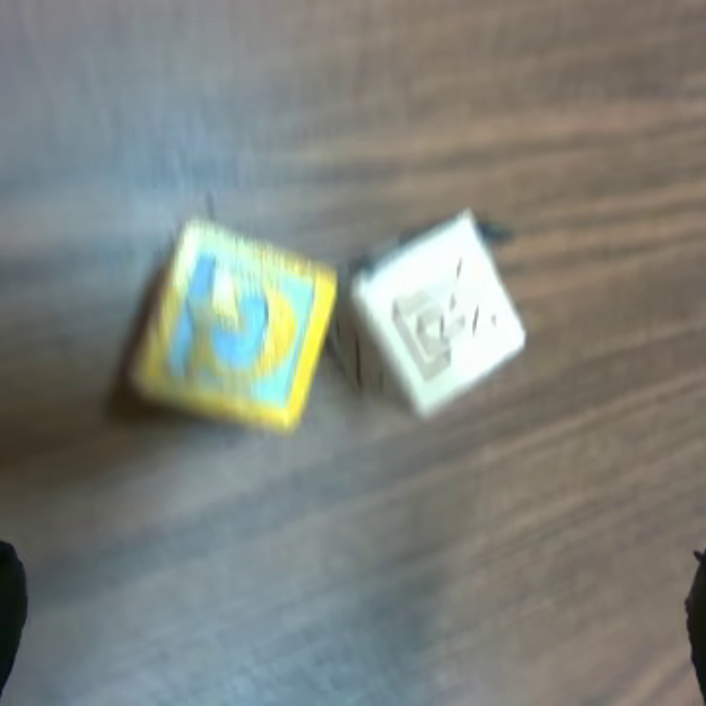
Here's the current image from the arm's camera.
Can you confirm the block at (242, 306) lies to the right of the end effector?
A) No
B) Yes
A
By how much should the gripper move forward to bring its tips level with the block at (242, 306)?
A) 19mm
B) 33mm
B
